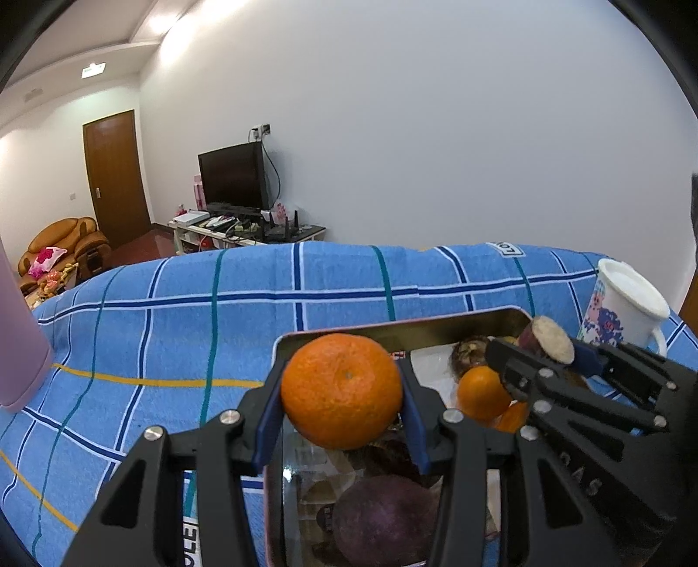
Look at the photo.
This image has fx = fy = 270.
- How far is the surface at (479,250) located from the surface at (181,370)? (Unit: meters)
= 0.315
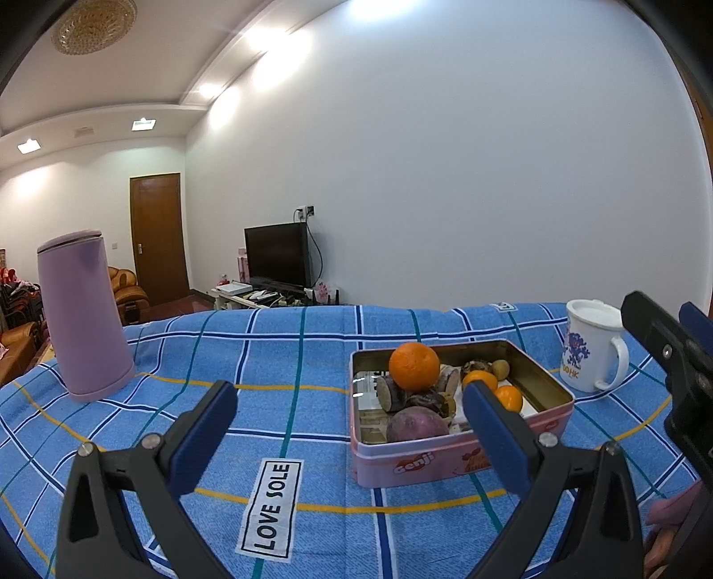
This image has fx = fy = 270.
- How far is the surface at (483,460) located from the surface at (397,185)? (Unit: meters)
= 1.429
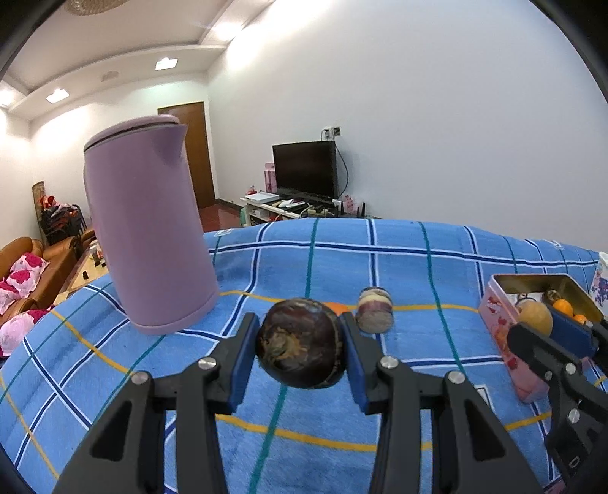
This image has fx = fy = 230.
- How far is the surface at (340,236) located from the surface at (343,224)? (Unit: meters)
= 0.026
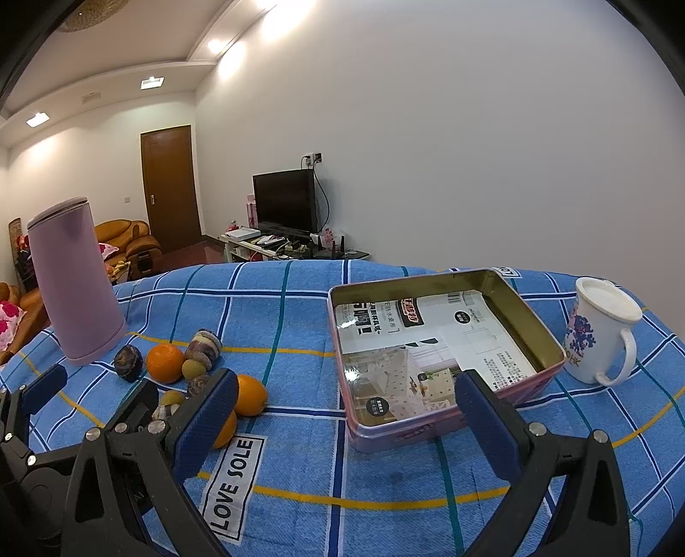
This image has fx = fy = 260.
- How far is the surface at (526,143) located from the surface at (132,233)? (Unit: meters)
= 4.111
